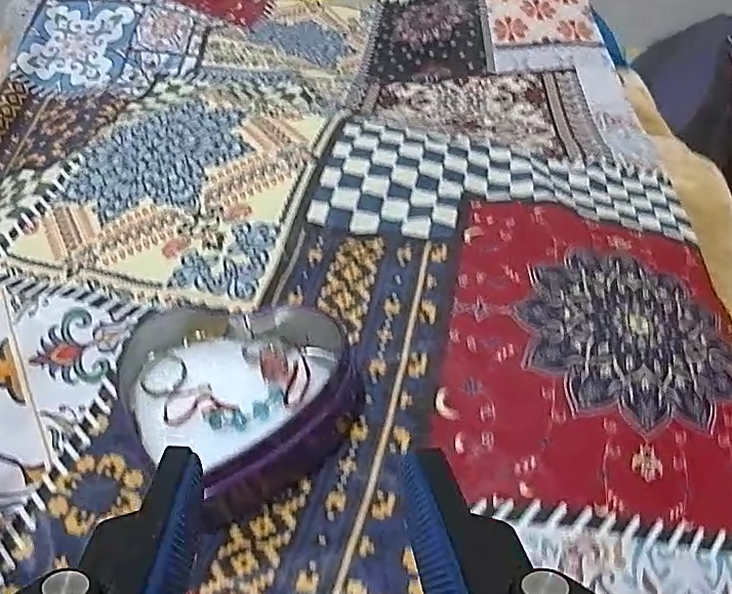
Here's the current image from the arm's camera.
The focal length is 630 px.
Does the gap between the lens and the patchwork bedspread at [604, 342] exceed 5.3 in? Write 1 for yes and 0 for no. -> 1
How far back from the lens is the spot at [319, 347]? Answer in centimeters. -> About 25.5 cm
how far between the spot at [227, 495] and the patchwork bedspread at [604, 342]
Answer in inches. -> About 6.9 in
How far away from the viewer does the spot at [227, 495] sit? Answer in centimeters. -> About 21.9 cm
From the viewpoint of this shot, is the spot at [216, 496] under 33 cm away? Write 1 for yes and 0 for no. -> 1
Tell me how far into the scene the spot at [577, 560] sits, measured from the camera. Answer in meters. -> About 0.199 m
